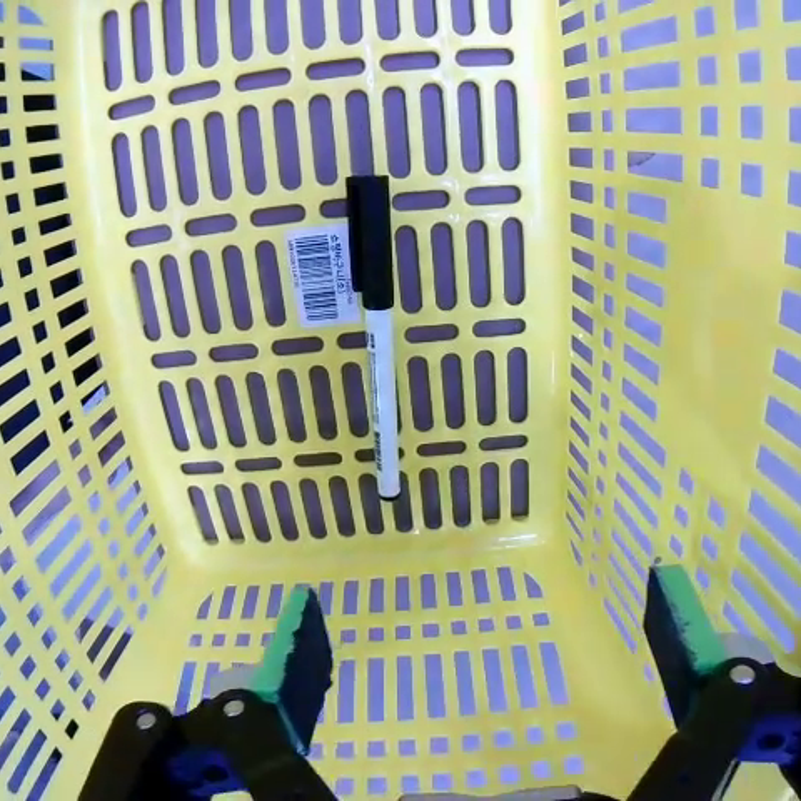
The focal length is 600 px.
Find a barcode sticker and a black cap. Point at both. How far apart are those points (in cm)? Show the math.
Barcode sticker: pixel (317, 277), depth ≈ 22.9 cm
Black cap: pixel (371, 244), depth ≈ 21.4 cm
Offset in the image plane ≈ 2.5 cm
Depth offset = 22.9 - 21.4 = 1.5 cm
Total distance = √(offset in the image plane² + depth offset²) = √(2.5² + 1.5²) = 2.9 cm
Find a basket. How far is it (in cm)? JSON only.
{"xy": [17, 334], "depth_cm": 16.9}
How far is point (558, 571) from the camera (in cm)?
27.1
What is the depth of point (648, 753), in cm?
18.1
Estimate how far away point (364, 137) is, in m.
0.210
